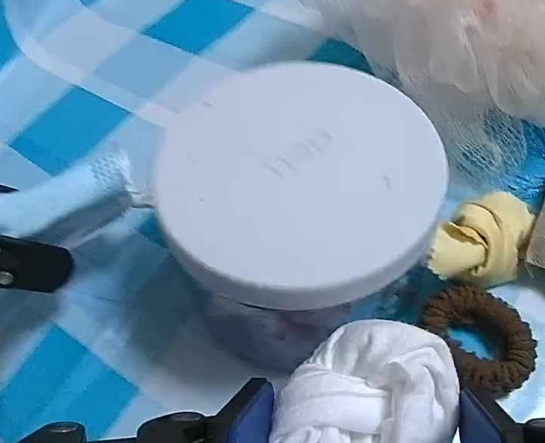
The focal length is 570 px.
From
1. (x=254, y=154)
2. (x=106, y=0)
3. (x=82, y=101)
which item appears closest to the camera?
(x=254, y=154)

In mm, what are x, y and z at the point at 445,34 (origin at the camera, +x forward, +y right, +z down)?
(222, 71, -80)

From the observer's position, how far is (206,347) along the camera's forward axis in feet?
0.734

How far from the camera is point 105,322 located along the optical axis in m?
0.234

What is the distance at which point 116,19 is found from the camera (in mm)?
365

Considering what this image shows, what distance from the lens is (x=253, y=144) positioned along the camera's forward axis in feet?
0.622

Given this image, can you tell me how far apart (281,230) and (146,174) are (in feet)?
0.433

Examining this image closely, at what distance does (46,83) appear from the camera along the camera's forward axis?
0.331 m

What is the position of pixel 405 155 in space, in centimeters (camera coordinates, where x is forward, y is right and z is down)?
(18.3, 4.4, -2.2)

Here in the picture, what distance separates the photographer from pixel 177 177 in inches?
7.25

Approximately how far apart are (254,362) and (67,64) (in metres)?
0.237

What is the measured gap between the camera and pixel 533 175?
0.866 feet

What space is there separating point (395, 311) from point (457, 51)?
111mm

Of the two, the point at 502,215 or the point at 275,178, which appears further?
the point at 502,215

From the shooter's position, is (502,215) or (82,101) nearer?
(502,215)

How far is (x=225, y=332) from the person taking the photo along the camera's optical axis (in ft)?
0.685

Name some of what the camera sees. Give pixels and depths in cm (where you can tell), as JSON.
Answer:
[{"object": "peach bath pouf", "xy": [464, 2], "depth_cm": 21.8}, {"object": "brown hair tie", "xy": [486, 340]}, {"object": "knotted white cloth", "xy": [369, 419], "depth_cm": 12.6}, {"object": "lidded jar", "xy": [300, 207], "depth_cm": 17.4}, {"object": "yellow knotted rag", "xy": [483, 241], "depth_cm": 21.6}]

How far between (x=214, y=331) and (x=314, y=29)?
0.209 m
